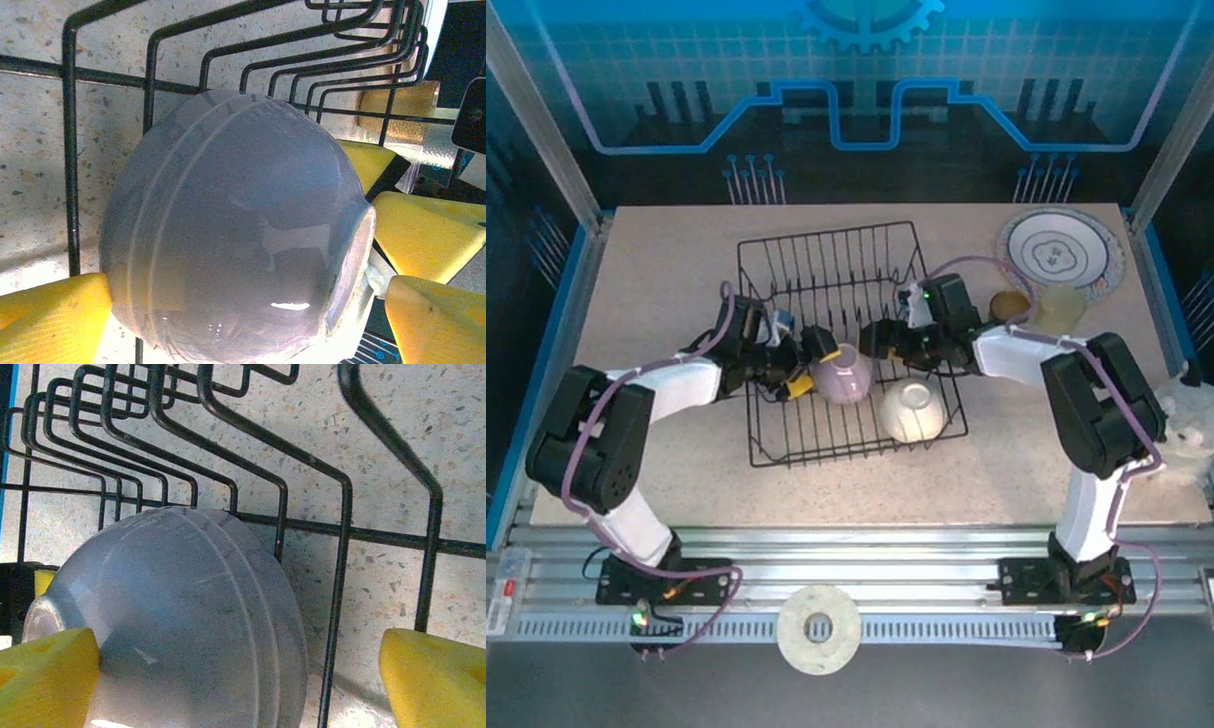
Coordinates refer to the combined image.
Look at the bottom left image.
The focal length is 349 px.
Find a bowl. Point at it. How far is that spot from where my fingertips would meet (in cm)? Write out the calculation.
Where the fingertips would meet: pixel (237, 647), depth ≈ 9.3 cm
Bowl: pixel (187, 621), depth ≈ 8.7 cm
Forward = object depth - fingertip depth = 8.7 - 9.3 = -0.6 cm
Right of the fingertips ≈ -1.3 cm
Down from the fingertips ≈ -0.9 cm
Distance = sqrt(forward^2 + right^2 + down^2) = sqrt((-0.6)^2 + (-1.3)^2 + (-0.9)^2) = 1.7 cm
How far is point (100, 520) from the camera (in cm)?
28.4
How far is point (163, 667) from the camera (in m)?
0.084
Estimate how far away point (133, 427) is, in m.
0.259
